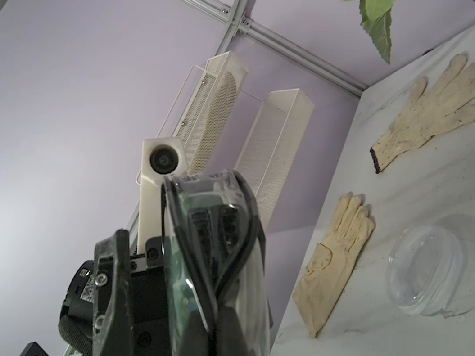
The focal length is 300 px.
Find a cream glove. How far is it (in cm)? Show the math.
Location: (324, 279)
Edge pixels: (303, 320), (361, 205)
Apparent size = sqrt((361 - 303)^2 + (320 - 205)^2) = 129 px
Real size: about 23.5 cm
Distance = focal length * real size / apparent size = 300 * 23.5 / 129 = 54.7 cm
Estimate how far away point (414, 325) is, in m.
0.38
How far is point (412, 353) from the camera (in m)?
0.36
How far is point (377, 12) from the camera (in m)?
0.33
